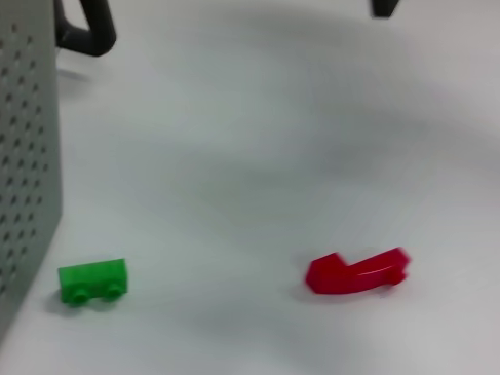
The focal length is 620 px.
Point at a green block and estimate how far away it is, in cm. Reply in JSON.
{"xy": [95, 280], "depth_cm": 28.6}
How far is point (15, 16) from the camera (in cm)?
20.4
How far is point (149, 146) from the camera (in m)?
0.369
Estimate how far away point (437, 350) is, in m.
0.288
